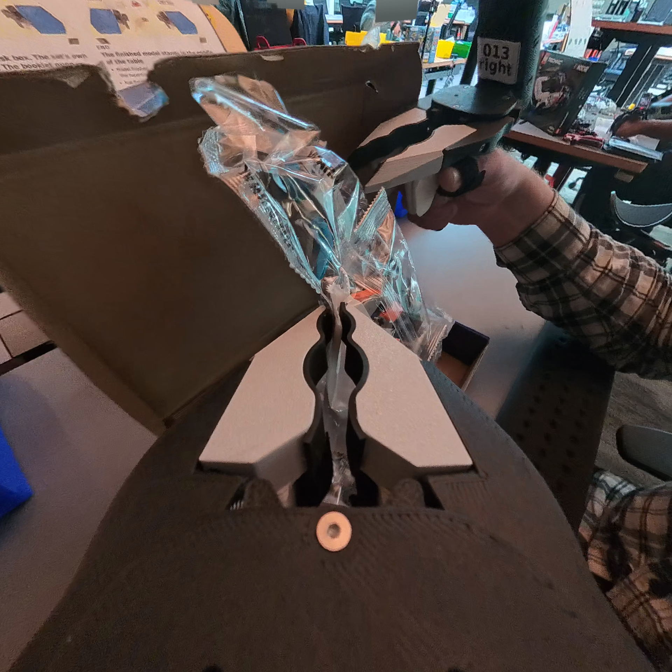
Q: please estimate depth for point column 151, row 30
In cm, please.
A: 30.2
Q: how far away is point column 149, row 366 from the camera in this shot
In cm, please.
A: 22.2
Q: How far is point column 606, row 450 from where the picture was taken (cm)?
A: 105.7
